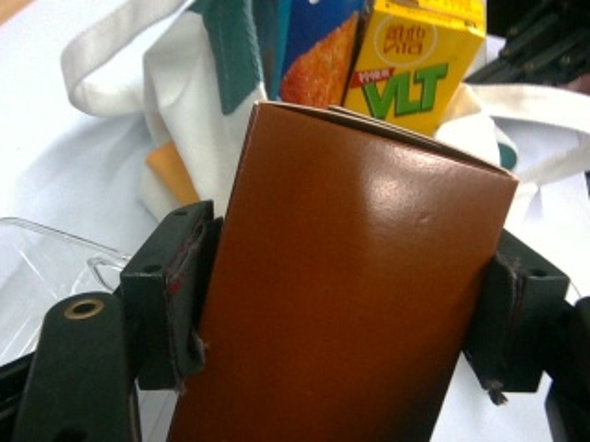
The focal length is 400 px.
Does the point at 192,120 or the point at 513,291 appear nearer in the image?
the point at 513,291

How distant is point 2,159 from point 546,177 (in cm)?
38.0

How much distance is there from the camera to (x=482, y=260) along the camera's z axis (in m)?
0.080

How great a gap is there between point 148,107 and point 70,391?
7.95 inches

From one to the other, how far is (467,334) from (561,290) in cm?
2.1

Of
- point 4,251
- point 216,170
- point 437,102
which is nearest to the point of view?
point 216,170

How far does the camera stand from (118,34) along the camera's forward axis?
6.90 inches

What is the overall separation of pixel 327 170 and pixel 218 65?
10.3 centimetres

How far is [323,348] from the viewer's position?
0.081 meters

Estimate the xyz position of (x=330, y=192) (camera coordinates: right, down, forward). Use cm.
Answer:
(0.7, -0.5, 7.7)

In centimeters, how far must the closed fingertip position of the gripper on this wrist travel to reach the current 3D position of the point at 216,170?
7.5

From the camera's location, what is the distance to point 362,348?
0.081 metres

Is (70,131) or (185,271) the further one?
(70,131)

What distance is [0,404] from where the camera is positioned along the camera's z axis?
6.1 cm

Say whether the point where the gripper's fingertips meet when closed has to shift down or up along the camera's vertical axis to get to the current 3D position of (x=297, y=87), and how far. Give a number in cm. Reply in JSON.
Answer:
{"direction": "up", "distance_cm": 7.5}

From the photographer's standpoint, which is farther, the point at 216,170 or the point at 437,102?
the point at 437,102

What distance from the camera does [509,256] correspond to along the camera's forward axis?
0.080 metres

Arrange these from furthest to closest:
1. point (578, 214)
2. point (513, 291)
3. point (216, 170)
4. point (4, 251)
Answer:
1. point (578, 214)
2. point (4, 251)
3. point (216, 170)
4. point (513, 291)

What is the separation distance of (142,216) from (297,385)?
0.193 metres

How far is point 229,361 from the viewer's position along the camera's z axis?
82mm

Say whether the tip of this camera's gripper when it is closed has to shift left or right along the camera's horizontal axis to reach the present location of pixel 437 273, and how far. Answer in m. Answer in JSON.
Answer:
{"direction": "right", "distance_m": 0.020}

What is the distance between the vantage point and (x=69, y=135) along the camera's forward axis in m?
0.274

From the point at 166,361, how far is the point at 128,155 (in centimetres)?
22.9

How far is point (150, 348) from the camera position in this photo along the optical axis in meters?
0.073

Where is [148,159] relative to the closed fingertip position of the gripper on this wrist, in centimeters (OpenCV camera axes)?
(-9.1, -4.1, 11.1)

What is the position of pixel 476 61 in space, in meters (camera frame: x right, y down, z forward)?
(0.148, -0.130, 0.327)

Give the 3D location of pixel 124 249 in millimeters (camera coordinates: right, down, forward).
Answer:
(-100, 17, 232)
